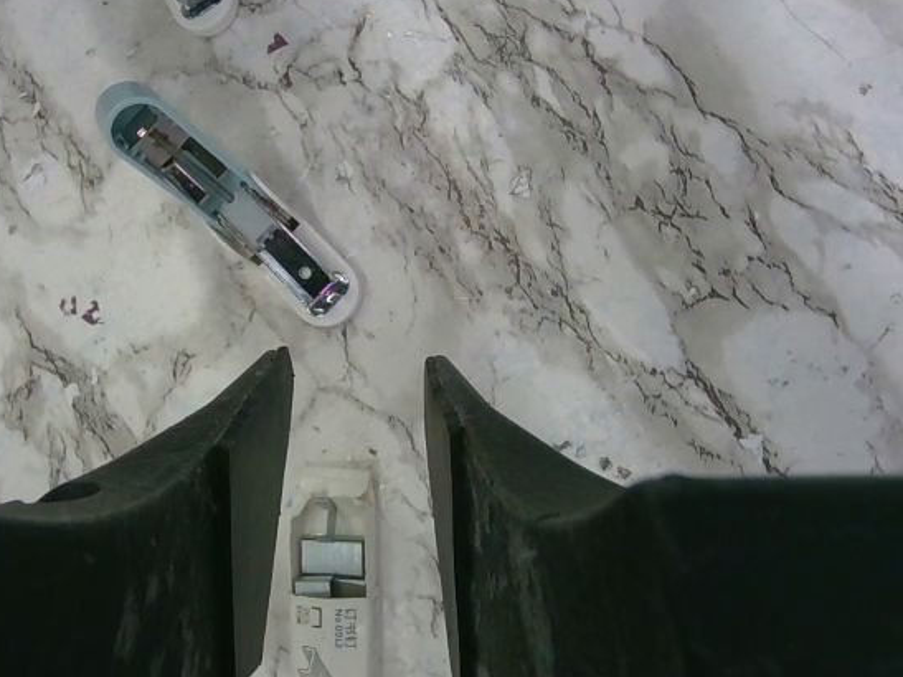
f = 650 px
how wide the stapler at x=218, y=200 is, in inches? Just the number. Answer: 1.0
What is the depth value of the table at x=639, y=217, in inches? Just the number. Answer: 9.4
Sanity check: how long is the stapler at x=218, y=200 really, in inches? Just the number. Answer: 4.5
how far between the table at x=639, y=217 and the stapler at x=218, y=200
Answer in inches. Just the number. Answer: 6.1
Find the depth of the little white box at x=329, y=621. Answer in inches. Just the number. Answer: 8.9
